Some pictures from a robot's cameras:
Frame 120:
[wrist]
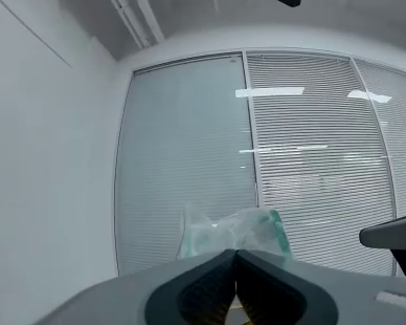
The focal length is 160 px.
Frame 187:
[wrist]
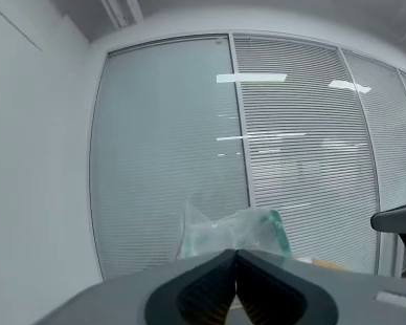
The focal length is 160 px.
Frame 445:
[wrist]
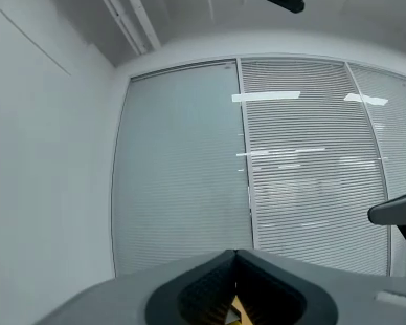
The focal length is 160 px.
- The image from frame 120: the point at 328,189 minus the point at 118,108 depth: -56 cm
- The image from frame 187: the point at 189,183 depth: 99 cm
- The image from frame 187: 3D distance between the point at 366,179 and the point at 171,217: 152 cm
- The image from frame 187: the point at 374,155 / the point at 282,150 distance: 92 cm
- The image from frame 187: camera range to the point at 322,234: 83 cm
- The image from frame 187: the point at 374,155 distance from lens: 86 cm
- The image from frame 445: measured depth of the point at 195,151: 117 cm
